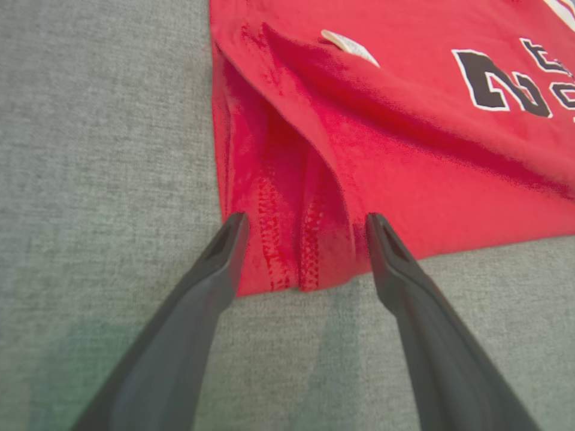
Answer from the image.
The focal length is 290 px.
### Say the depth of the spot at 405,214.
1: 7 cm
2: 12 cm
2

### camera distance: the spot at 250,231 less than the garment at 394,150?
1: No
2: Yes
2

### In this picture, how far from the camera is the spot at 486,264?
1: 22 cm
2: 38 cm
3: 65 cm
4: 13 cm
4

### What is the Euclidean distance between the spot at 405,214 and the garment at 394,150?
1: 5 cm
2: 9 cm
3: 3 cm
3

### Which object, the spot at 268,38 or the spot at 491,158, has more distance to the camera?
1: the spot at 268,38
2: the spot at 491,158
2

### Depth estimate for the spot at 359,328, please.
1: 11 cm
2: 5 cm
1

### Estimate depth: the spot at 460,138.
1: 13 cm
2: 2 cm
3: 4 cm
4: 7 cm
1

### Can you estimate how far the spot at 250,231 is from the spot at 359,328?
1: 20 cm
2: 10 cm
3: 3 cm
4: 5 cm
4

